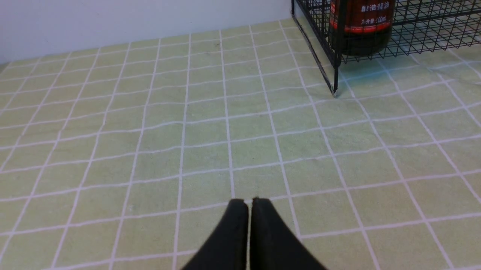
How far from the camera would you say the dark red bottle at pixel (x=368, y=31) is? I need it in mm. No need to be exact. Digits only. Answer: 338
